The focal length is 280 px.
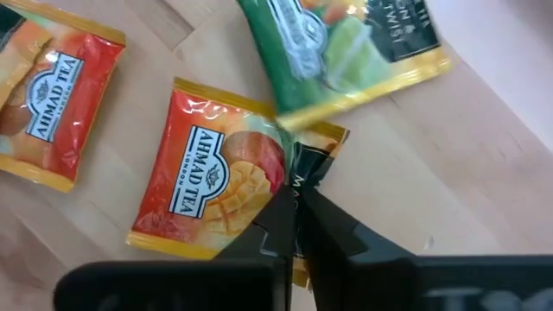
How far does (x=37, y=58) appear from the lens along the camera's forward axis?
9.9 centimetres

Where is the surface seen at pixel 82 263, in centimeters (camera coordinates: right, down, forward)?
(-7.1, 4.0, 10.3)

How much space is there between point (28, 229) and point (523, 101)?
0.657 ft

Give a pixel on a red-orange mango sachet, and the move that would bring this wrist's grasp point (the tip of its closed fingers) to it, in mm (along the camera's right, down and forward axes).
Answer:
[217, 185], offset (-32, -8, -6)

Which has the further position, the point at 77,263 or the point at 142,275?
the point at 77,263

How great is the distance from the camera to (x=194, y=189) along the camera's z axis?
102mm

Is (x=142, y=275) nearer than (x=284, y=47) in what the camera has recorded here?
Yes

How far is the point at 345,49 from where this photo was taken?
105mm

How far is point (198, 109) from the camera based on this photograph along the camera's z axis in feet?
0.340

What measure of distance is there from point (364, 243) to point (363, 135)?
0.185ft

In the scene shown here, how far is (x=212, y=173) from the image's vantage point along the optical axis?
103 millimetres

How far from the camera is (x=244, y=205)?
0.340 feet

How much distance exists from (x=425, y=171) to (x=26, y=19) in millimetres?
158

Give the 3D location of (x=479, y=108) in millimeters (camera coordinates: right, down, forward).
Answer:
(84, -19, 114)

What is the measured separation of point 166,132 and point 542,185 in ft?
0.502

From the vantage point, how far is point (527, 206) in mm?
116

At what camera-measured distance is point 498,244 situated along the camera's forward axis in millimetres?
115

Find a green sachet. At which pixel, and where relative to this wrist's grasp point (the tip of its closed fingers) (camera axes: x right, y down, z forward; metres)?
[346, 47], offset (0.016, -0.059, -0.004)
